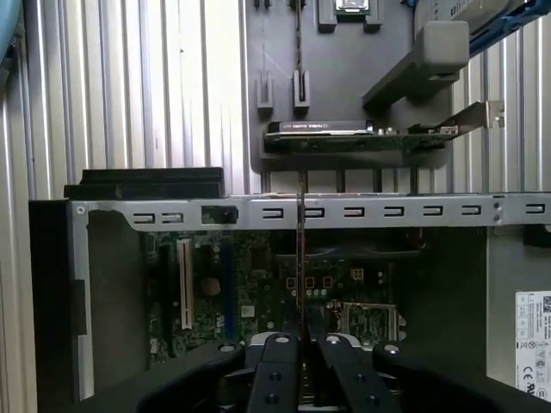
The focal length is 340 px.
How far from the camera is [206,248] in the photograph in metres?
0.338

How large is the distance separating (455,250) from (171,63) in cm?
31.0

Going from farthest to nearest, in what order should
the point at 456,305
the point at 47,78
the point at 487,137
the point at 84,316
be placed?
the point at 487,137, the point at 47,78, the point at 456,305, the point at 84,316

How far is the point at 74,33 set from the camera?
0.336 m

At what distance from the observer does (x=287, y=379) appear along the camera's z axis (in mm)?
87

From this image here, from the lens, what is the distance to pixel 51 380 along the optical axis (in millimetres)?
184

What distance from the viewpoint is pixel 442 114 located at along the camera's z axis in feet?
1.148

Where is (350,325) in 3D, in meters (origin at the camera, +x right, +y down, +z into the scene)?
(0.077, 0.119, 0.350)

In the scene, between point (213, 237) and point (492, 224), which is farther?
point (213, 237)

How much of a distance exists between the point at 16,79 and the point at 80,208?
0.819 feet

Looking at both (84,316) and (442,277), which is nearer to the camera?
(84,316)

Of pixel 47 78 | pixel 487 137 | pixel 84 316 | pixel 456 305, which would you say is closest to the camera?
pixel 84 316

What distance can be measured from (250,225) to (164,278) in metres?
0.191

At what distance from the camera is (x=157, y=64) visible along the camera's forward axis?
13.42 inches

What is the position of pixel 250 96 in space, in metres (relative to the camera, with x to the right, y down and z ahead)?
(-0.025, -0.114, 0.340)

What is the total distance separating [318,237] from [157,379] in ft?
0.422

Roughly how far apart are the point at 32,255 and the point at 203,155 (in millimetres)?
192

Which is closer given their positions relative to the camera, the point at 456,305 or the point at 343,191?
the point at 456,305

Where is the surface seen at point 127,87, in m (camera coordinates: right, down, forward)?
(-0.149, -0.124, 0.340)

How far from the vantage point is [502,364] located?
0.209m

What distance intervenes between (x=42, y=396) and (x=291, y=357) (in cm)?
16.7

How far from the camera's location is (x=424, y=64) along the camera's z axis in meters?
0.215

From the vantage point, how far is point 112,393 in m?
0.081
